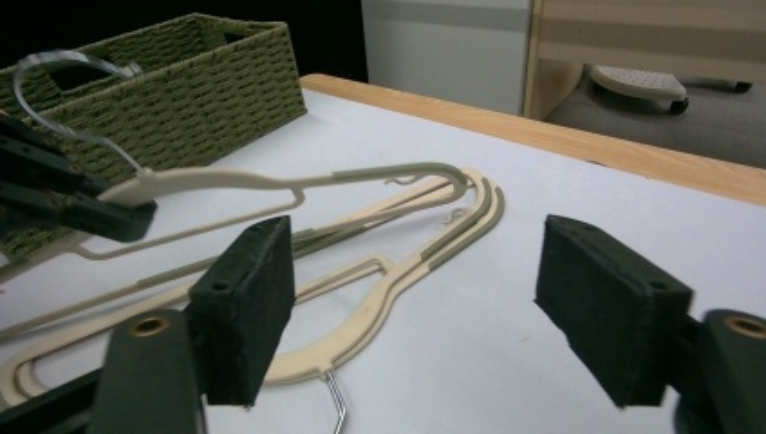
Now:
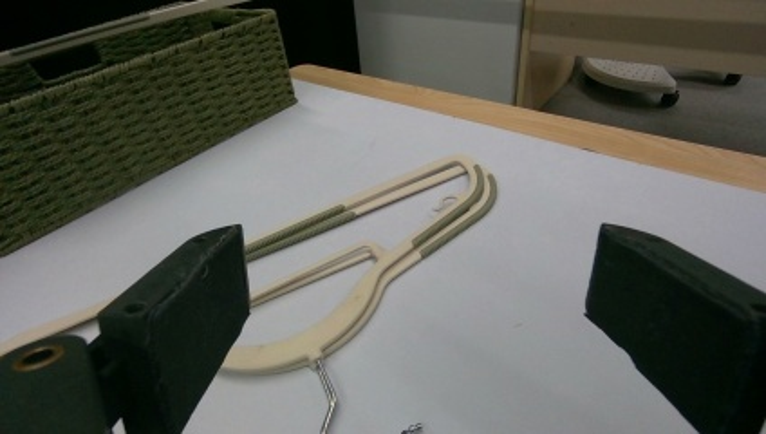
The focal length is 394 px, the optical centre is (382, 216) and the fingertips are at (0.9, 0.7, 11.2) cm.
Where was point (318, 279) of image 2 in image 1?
[327, 292]
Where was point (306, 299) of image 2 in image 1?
[315, 311]
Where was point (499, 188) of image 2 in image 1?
[506, 202]
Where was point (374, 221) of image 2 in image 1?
[384, 234]
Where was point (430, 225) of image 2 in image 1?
[439, 238]
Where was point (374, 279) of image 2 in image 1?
[383, 291]
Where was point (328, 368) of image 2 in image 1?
[338, 379]
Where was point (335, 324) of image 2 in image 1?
[345, 336]
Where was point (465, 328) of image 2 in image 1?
[472, 340]
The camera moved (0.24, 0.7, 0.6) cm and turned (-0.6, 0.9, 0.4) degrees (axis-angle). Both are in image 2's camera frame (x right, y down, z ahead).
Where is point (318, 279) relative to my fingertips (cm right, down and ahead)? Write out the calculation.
In image 1: (327, 292)
Lens distortion: small
Corrected for the turn = (327, 292) rotated by (0.6, -0.9, -0.4) degrees = (321, 288)
Disparity in y = 288 - 279 = 9 px, too small to triangulate
Depth by eye ≈ 29.8 cm
Right of the camera = (x - centre x) · depth / focal length = (318 - 382) · 29.8 / 394 = -4.8 cm
Down from the camera = (y - centre y) · depth / focal length = (279 - 216) · 29.8 / 394 = 4.8 cm
From the fingertips = (right, down, depth) - fingertips = (-4.8, 4.8, 29.8) - (0.9, 0.7, 11.2) = (-5.7, 4.1, 18.6) cm
Would the fingertips close on that exact spot? no
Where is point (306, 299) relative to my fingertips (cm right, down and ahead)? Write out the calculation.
In image 1: (315, 311)
Lens distortion: small
Corrected for the turn = (315, 311) rotated by (0.6, -0.9, -0.4) degrees = (309, 307)
Disparity in y = 307 - 299 = 8 px, too small to triangulate
Depth by eye ≈ 28.4 cm
Right of the camera = (x - centre x) · depth / focal length = (306 - 382) · 28.4 / 394 = -5.5 cm
Down from the camera = (y - centre y) · depth / focal length = (299 - 216) · 28.4 / 394 = 6.0 cm
From the fingertips = (right, down, depth) - fingertips = (-5.5, 6.0, 28.4) - (0.9, 0.7, 11.2) = (-6.4, 5.3, 17.2) cm
Would the fingertips close on that exact spot? no
